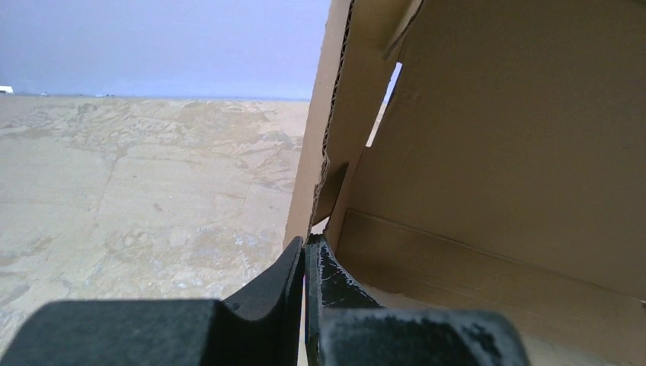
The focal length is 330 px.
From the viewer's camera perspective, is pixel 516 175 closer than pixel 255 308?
No

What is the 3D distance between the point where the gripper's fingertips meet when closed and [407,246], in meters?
0.113

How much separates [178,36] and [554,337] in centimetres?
50.5

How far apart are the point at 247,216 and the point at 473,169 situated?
0.197m

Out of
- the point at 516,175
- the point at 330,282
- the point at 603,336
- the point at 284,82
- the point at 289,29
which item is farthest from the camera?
the point at 284,82

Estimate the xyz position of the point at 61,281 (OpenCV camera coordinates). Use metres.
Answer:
(-0.204, 0.073, 0.247)

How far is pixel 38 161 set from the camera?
33.5 cm

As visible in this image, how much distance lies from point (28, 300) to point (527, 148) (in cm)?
35.8

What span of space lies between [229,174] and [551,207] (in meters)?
0.282

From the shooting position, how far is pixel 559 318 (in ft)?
0.795

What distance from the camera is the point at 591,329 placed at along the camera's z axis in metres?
0.242

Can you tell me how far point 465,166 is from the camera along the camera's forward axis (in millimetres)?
208

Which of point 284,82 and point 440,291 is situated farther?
point 284,82

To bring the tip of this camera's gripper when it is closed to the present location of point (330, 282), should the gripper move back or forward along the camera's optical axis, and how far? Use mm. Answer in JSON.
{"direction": "back", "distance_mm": 54}

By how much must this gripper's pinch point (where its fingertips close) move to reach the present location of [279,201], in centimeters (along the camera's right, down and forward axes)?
(-3.9, -0.9, 17.1)

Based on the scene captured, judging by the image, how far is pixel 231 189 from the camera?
32.6 cm

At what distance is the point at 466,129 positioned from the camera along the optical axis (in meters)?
0.196

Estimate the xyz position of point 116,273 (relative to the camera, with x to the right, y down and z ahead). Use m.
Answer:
(-0.166, 0.069, 0.255)

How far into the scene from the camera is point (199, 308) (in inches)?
1.33

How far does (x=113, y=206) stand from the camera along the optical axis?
301 mm

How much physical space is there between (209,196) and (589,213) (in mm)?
307

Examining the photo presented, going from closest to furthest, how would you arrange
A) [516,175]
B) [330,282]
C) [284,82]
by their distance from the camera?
[330,282], [516,175], [284,82]

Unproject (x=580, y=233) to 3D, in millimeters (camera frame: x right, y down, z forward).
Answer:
(173, 33, 222)

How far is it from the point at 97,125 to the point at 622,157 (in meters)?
0.490

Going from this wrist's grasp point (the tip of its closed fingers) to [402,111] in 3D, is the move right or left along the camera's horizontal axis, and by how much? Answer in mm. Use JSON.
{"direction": "right", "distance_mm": 52}

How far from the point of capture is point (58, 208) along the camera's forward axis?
29.4cm

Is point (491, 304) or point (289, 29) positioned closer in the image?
point (491, 304)
